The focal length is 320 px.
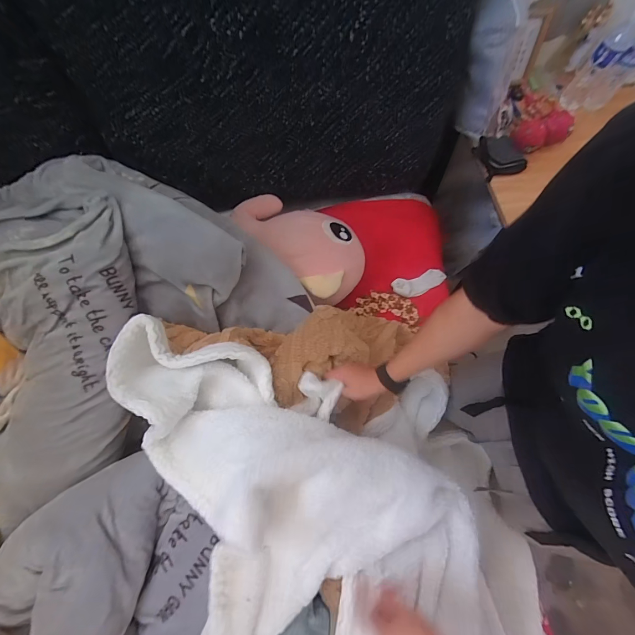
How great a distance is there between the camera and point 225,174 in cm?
84.2

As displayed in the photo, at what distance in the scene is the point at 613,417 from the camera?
25.8cm

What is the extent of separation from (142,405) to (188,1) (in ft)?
2.301

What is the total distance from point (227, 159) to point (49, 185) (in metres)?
0.388

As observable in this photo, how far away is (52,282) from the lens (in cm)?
56.5

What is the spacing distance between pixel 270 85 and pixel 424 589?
0.998 metres

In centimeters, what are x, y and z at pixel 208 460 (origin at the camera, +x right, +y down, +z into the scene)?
(-18.7, 24.4, 54.4)

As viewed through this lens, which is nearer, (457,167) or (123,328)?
(123,328)

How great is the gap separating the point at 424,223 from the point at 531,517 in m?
0.824

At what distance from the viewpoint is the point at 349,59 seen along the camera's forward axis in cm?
67.1

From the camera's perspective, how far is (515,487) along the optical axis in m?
0.573

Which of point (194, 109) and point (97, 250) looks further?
point (194, 109)

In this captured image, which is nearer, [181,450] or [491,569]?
[181,450]

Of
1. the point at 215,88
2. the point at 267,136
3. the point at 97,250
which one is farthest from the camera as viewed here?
the point at 267,136

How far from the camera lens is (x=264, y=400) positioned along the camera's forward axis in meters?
0.594

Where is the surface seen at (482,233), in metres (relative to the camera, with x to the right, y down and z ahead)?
(0.728, -0.369, 1.401)

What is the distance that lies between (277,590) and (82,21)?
1.024 metres

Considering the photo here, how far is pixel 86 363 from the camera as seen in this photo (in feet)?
1.932

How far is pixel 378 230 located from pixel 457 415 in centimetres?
59.0

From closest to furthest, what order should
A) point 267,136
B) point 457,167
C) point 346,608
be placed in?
point 346,608, point 267,136, point 457,167

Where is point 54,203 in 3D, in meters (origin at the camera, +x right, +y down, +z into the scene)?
(-0.525, -0.227, 0.635)

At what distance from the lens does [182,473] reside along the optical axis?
1.806 feet

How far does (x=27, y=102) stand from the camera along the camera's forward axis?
65.5 centimetres
